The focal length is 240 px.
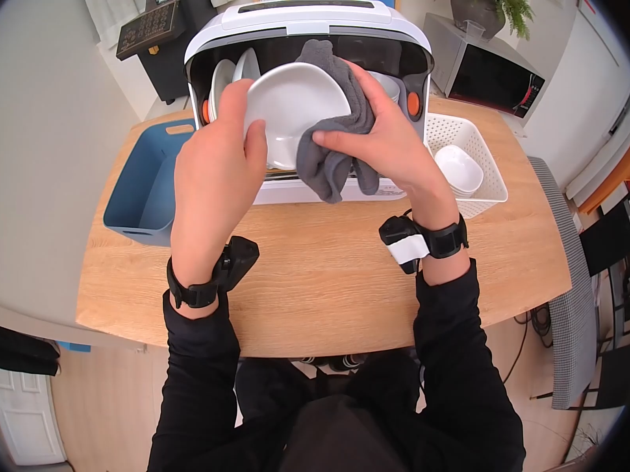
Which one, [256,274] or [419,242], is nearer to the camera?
[419,242]

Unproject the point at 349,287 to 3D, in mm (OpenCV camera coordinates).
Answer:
(54, 79, 363)

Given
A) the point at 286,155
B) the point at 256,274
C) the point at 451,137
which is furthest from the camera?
the point at 451,137

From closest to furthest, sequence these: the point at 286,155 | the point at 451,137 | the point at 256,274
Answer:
1. the point at 286,155
2. the point at 256,274
3. the point at 451,137

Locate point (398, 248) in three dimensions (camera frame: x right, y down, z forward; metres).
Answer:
(0.088, 0.013, 0.244)

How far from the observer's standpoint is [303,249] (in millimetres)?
389

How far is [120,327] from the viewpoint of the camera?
325mm

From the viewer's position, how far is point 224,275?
0.761 feet

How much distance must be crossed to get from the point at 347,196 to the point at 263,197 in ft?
0.485

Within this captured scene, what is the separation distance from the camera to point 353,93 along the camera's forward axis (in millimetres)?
184

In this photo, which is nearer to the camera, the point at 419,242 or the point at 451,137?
the point at 419,242

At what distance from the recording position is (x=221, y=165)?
0.154 m

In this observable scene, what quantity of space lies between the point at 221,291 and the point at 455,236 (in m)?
0.260

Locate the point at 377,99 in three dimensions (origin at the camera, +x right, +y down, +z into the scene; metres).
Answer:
(0.058, -0.121, 0.188)

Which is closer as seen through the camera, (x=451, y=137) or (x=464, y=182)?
(x=464, y=182)

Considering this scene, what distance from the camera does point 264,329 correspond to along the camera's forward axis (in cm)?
33.5

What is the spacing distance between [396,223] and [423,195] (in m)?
0.046

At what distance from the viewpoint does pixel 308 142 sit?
0.715 feet

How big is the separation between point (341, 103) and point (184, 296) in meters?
0.221

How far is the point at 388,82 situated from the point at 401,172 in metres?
0.312

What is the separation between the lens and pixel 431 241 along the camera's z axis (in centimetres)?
23.1

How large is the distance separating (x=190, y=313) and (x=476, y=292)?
33.9cm

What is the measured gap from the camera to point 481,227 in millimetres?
395
